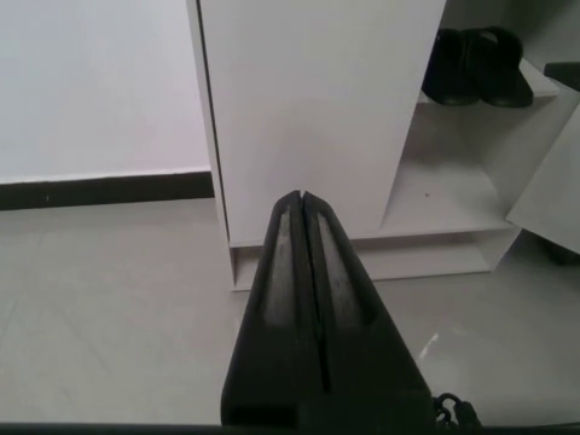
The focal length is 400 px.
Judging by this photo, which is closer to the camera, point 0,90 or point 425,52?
point 425,52

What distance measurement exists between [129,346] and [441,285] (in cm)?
48.2

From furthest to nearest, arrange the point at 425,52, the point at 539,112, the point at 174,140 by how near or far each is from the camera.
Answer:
the point at 174,140
the point at 539,112
the point at 425,52

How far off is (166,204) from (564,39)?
2.012ft

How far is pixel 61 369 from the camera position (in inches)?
20.39

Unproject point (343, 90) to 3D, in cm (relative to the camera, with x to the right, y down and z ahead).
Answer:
(5.0, -11.9, 37.1)

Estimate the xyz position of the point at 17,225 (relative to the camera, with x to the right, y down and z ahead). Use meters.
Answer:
(-0.482, 0.014, 0.662)

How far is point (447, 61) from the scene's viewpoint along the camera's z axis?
1.559 ft

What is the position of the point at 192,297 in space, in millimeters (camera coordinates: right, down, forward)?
(-150, 123, 592)

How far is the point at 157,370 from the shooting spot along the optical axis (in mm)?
523

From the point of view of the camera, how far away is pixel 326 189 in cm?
45.8

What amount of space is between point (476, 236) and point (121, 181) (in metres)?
0.604

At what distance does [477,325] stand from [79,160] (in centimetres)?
68.3

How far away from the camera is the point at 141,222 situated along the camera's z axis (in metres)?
0.674

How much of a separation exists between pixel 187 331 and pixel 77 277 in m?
0.208

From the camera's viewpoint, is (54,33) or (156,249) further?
(156,249)

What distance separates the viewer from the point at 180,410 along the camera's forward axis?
1.615 feet

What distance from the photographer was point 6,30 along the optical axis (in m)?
0.494

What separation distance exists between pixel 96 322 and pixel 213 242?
216 millimetres

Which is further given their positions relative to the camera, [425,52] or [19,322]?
[19,322]

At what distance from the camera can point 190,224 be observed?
67.8 cm

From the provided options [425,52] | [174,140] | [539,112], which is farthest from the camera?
[174,140]

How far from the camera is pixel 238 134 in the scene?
388mm
